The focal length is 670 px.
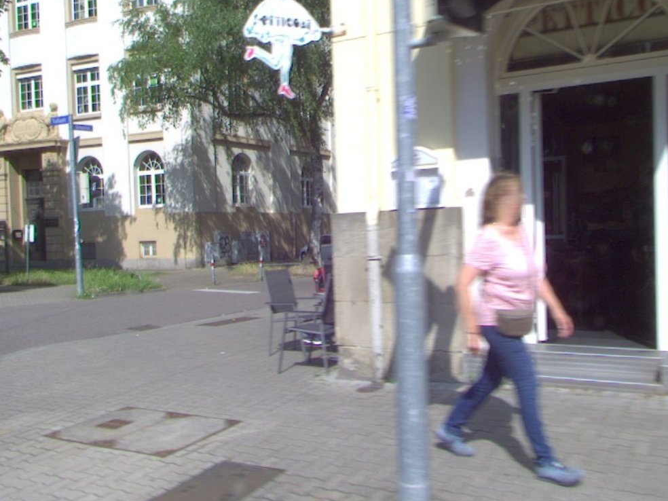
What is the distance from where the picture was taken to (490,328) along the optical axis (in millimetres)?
3775

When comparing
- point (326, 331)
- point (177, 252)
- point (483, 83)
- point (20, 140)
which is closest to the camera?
point (483, 83)

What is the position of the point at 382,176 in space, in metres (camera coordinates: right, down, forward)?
(0.46, -0.67, 6.25)

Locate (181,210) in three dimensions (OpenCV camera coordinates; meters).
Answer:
(-6.38, -1.61, 27.95)

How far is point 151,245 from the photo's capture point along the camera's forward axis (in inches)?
1133

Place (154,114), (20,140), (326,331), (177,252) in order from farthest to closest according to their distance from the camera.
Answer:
(20,140)
(177,252)
(154,114)
(326,331)

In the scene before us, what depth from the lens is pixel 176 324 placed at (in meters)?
12.3

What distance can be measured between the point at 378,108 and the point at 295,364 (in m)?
2.86

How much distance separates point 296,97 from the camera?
21.0 ft

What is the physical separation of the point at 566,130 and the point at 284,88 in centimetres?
1110

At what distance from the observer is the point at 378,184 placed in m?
6.17

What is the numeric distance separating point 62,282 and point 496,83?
735 inches

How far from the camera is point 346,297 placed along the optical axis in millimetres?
6398

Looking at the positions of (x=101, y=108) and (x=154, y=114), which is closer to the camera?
(x=154, y=114)

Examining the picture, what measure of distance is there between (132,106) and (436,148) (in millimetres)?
21306

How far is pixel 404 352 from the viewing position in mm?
6132

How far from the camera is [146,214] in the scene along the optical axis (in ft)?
94.1

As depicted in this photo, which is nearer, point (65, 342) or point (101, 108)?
point (65, 342)

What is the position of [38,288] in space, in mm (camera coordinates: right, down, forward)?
(-8446, 1061, 19072)

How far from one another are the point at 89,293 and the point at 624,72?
571 inches

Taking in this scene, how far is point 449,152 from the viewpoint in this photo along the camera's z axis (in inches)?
233

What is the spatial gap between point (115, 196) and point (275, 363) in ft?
78.3
